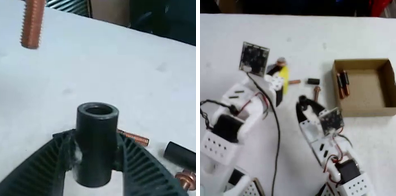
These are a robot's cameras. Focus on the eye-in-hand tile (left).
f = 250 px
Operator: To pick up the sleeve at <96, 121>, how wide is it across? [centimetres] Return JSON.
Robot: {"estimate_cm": 2.0}
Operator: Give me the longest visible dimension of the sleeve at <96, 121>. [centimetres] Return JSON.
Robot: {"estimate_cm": 4.3}
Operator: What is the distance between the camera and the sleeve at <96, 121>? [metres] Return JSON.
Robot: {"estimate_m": 0.117}
